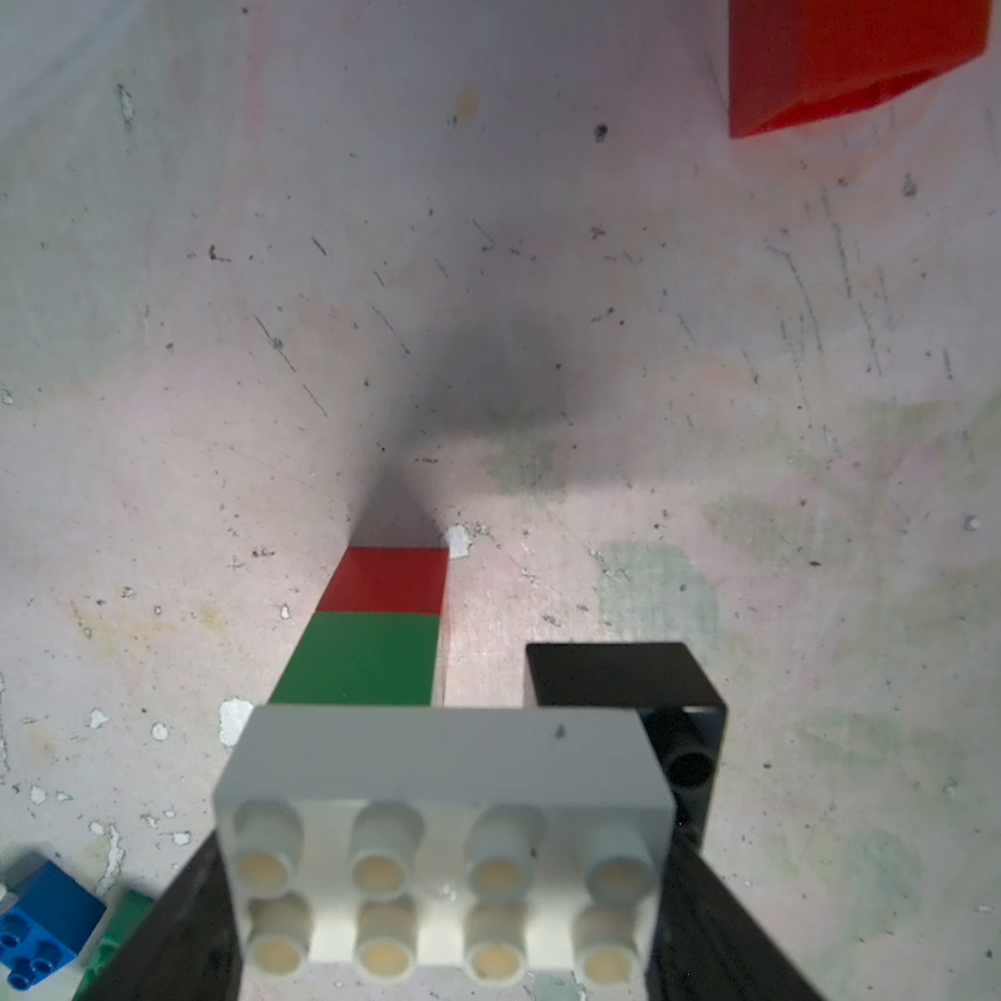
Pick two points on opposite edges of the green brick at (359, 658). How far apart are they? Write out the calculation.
Real size ≈ 3.2 cm
Opposite edges: (291, 657), (436, 660)
Size in the image = sqrt((436 - 291)^2 + (660 - 657)^2) = 145 px
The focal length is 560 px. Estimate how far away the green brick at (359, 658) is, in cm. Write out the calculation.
Depth = focal length * real size / size in the image = 560 * 3.2 / 145 = 12.4 cm
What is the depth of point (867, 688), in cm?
17.9
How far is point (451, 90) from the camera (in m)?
0.138
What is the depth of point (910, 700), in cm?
18.0
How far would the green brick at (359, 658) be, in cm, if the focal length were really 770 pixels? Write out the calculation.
Depth = focal length * real size / size in the image = 770 * 3.2 / 145 = 17.0 cm
